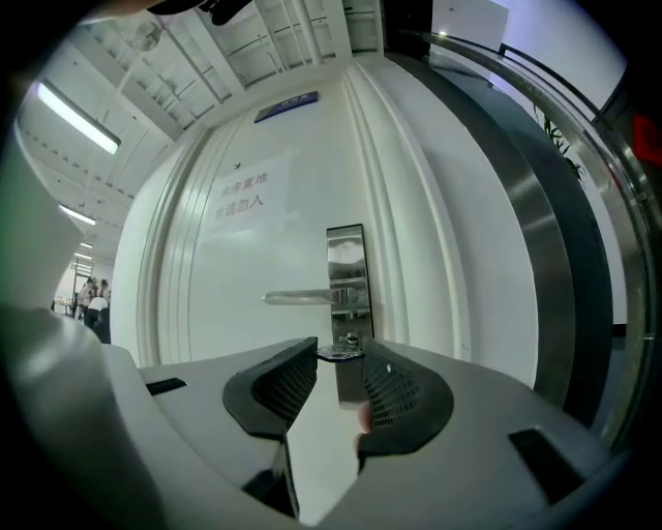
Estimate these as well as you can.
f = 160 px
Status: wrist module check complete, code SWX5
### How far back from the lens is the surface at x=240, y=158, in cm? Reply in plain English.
44.2 cm, roughly.

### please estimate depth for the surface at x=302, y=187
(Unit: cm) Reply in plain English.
Its depth is about 33.8 cm.

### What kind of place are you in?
You seem to be indoors, in a building with a white ceiling, exposed pipes and bright strip lights.

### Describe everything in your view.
A white door with a shiny metal handle plate and red Chinese lettering stands in front of a gripper with black ridged fingertips. Curved metal railing runs along the right side, with some green leaves beyond it. On the left, a few people can be seen in the distance under ceiling lights.

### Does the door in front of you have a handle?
Yes, it does.

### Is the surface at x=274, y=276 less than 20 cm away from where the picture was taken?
No

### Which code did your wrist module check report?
SWX5

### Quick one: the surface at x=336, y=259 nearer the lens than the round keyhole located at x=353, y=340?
No

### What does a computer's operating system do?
It manages the computer's hardware and lets other programs run on it.

